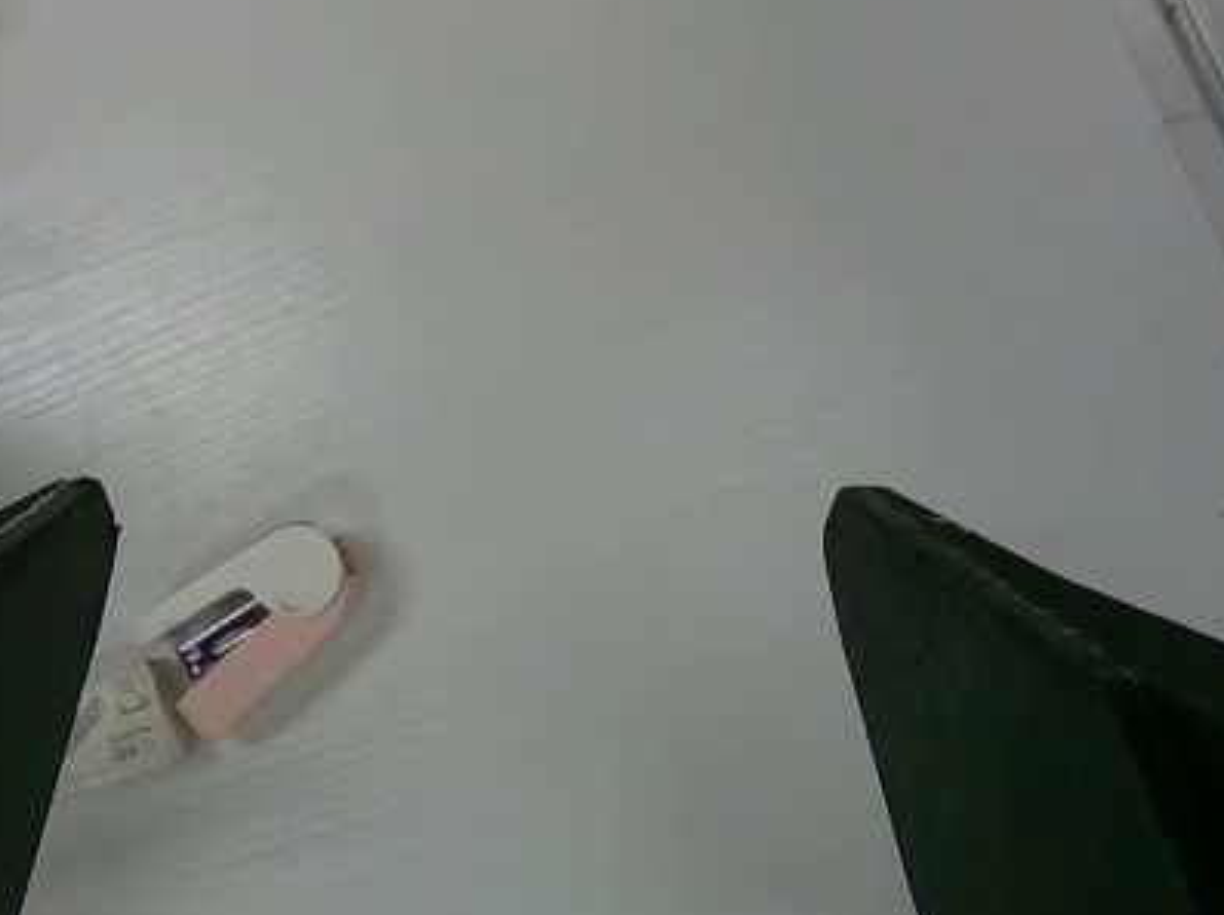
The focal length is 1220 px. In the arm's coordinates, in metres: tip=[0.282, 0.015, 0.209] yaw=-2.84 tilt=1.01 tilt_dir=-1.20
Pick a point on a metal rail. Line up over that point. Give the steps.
Metal rail: at (1213, 7)
Spot straight below the gripper: (549, 522)
Offset right in the picture ≈ 0.211 m
Offset up in the picture ≈ 0.161 m
Picture right, in the arm's axes = (cos(yaw), sin(yaw)) = (cos(-2.84), sin(-2.84)) = (-0.955, -0.297)
Picture up, in the arm's axes = (-sin(yaw), cos(yaw)) = (0.297, -0.955)
Move = offset right × picture right + offset up × picture up = 0.211 × (-0.955, -0.297) + 0.161 × (0.297, -0.955) = (-0.154, -0.216) m
Goal = tip + move = (0.282, 0.015) + (-0.154, -0.216) = (0.128, -0.201) m
Distance to move = √((-0.154)² + (-0.216)²) = 0.265 m
Lined up before the move (within 0.02 m)? 0.265 ≥ 0.02, so no
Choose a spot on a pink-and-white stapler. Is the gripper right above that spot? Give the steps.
Pink-and-white stapler: at (242, 639)
Spot straight below the gripper: (549, 522)
Offset right in the picture ≈ -0.086 m
Offset up in the picture ≈ -0.033 m
Picture right, in the arm's axes = (cos(yaw), sin(yaw)) = (cos(-2.84), sin(-2.84)) = (-0.955, -0.297)
Picture up, in the arm's axes = (-sin(yaw), cos(yaw)) = (0.297, -0.955)
Move = offset right × picture right + offset up × picture up = -0.086 × (-0.955, -0.297) + (-0.033) × (0.297, -0.955) = (0.072, 0.057) m
Goal = tip + move = (0.282, 0.015) + (0.072, 0.057) = (0.354, 0.072) m
Distance to move = √(0.072² + 0.057²) = 0.092 m
Lined up (within 0.02 m)? 0.092 ≥ 0.02, so no
